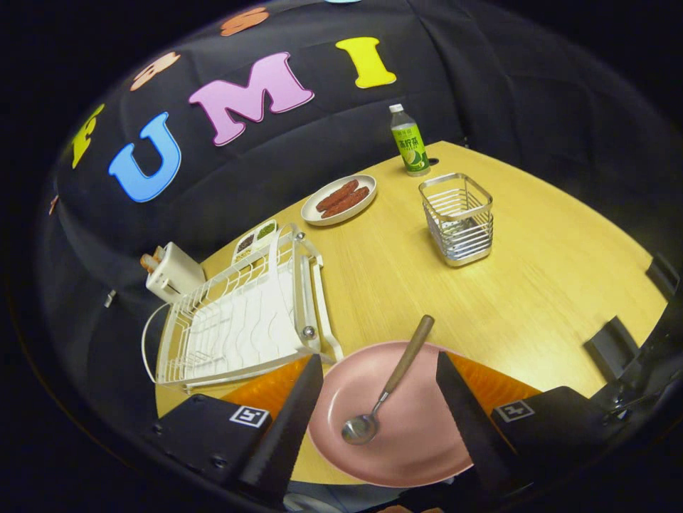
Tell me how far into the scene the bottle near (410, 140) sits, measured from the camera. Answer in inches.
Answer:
17.4
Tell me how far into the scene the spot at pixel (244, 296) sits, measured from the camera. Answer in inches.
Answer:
18.4
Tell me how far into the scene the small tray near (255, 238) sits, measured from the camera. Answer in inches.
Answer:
24.8
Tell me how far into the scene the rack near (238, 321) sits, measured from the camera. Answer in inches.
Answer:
16.4
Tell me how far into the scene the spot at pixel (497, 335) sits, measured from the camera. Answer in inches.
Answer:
7.6
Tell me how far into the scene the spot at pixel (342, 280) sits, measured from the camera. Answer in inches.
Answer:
14.7
